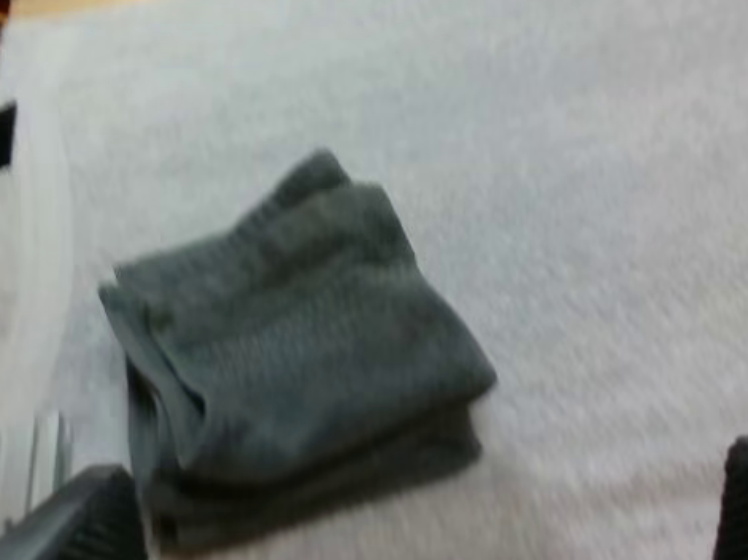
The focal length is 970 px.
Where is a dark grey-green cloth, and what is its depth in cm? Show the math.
Location: (305, 379)
Edges: (132, 457), (430, 287)
Size in the image = sqrt((430 - 132)^2 + (457 - 287)^2) = 343 px
Physical size: about 14.9 cm
Distance = focal length * physical size / size in the image = 970 * 14.9 / 343 = 42.1 cm
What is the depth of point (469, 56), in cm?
63.2
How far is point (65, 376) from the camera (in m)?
0.505
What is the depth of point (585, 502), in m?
0.412
